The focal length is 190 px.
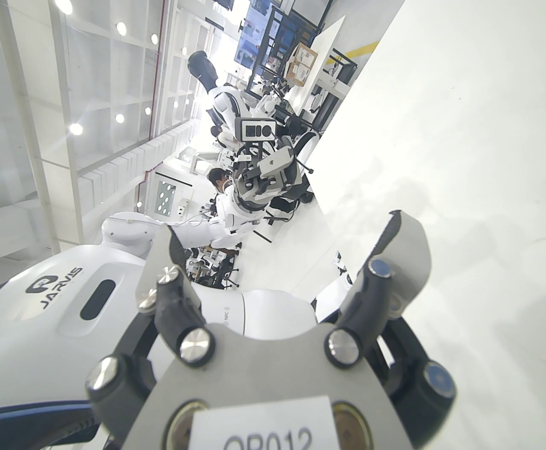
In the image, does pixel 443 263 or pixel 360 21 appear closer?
pixel 443 263

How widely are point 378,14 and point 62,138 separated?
4357 millimetres

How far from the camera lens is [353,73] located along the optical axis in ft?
6.80

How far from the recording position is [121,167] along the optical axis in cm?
387.6

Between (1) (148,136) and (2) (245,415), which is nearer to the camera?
(2) (245,415)

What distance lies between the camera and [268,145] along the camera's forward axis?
1.080 feet

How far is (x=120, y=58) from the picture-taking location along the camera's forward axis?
3.35m

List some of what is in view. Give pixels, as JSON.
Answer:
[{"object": "zip tie", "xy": [303, 166]}]

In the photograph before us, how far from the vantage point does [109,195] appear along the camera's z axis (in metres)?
3.89

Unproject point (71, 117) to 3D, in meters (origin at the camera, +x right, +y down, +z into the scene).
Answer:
(-3.358, -1.470, 2.960)

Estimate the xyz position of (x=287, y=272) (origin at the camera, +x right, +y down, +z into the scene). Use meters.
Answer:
(0.017, 0.681, 2.107)

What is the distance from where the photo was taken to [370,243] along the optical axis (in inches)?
12.17

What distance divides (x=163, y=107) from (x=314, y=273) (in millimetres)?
5288

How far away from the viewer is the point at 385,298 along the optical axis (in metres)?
0.07

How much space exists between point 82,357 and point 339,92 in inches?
75.68

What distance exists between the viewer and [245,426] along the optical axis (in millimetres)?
45

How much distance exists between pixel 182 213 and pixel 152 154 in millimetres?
1548

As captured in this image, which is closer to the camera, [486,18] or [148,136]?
[486,18]
